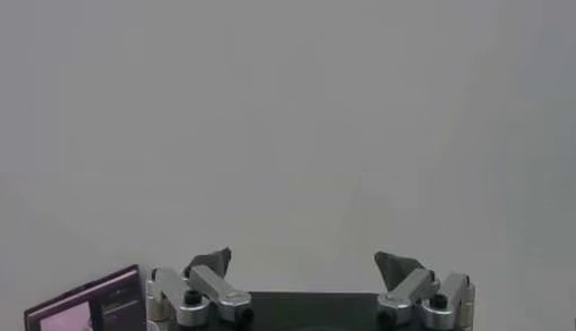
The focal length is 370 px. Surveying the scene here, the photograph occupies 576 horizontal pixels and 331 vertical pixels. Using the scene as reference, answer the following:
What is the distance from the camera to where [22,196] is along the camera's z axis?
3.036 feet

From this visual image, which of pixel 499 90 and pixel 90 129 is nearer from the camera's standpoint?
pixel 499 90

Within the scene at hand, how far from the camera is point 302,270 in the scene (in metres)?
0.716

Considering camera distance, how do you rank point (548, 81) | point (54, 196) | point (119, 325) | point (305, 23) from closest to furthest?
point (548, 81) < point (305, 23) < point (119, 325) < point (54, 196)

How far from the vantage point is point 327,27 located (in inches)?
27.44

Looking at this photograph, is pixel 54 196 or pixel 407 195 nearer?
pixel 407 195

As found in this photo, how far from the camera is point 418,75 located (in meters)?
0.649

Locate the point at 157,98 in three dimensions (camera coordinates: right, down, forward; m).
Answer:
(-0.285, -0.146, 0.812)

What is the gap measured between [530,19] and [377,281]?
0.507 metres

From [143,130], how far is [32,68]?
1.170 ft

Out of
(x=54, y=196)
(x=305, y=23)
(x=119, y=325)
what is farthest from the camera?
(x=54, y=196)

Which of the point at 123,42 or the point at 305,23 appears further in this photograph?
the point at 123,42

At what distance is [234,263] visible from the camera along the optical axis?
29.91 inches

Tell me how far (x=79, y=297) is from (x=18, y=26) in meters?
0.673

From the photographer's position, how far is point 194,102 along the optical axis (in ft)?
2.576

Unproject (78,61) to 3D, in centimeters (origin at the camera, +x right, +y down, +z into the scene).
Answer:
(-48.9, -24.2, 87.0)

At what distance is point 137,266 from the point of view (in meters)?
0.811

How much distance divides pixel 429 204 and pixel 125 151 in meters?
0.649

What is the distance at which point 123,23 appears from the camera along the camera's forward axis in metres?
0.831

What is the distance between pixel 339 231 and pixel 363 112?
22.4 cm

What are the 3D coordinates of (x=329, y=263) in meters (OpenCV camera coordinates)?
(0.078, 0.184, 0.700)

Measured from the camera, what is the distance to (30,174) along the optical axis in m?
0.918

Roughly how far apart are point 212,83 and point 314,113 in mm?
228
